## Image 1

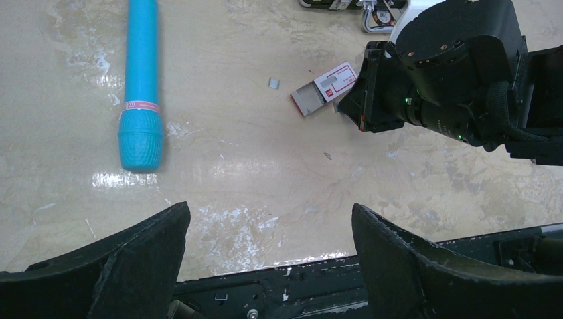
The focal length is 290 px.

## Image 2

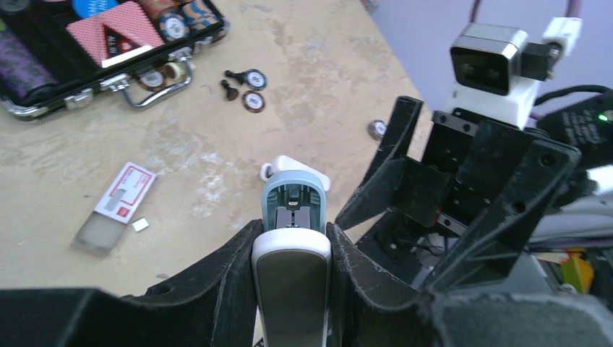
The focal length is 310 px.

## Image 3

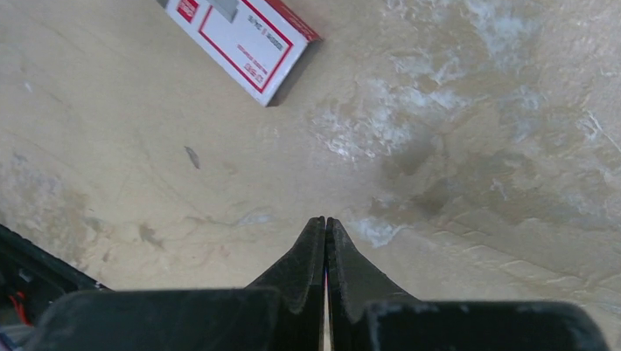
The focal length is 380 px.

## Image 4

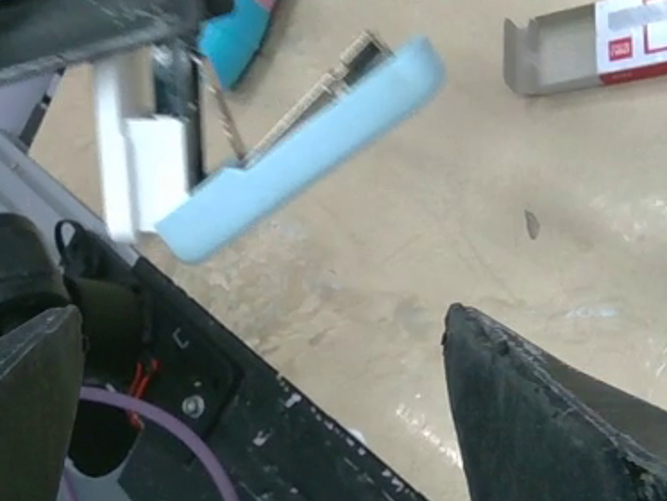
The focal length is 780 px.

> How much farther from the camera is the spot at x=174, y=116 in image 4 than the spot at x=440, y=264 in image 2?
1.9 inches
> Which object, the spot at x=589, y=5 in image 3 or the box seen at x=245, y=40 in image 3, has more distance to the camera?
the box seen at x=245, y=40 in image 3
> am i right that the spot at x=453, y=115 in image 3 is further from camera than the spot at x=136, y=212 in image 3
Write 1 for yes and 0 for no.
0
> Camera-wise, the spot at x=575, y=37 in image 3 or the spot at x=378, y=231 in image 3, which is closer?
the spot at x=575, y=37 in image 3
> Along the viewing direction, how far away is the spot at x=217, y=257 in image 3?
roughly 9.3 inches
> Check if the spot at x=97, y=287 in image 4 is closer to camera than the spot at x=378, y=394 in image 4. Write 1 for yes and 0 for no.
0
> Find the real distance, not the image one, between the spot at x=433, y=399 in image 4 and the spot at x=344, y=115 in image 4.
roughly 8.3 inches
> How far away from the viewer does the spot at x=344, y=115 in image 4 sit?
roughly 8.8 inches
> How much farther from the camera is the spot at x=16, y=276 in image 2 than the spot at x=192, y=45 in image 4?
3.1 inches
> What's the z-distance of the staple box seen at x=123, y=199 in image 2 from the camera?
roughly 14.0 inches
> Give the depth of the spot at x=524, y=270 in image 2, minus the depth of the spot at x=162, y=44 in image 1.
16.3 inches
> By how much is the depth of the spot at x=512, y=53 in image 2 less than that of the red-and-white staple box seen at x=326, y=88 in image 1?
8.3 inches
